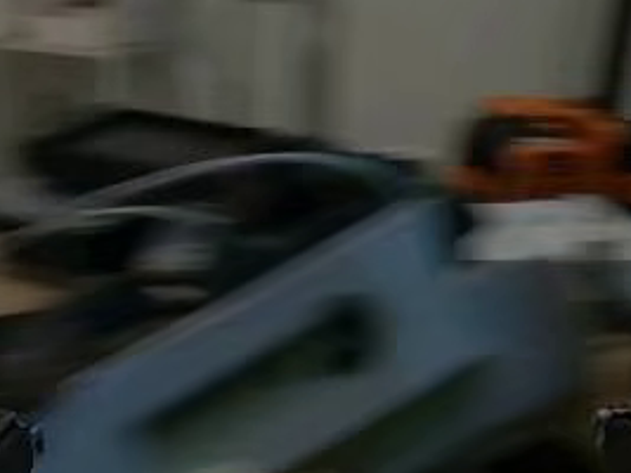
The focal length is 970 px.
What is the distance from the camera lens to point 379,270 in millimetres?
311

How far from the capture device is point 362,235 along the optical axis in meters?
0.31

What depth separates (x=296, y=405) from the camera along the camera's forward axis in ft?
0.99

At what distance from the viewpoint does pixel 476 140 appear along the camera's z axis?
0.74 m

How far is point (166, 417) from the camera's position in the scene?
0.922 feet

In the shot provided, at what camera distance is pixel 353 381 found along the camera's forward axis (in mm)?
310

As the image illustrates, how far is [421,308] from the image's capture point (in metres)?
0.32

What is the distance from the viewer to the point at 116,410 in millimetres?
274

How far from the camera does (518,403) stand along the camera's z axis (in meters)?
0.34
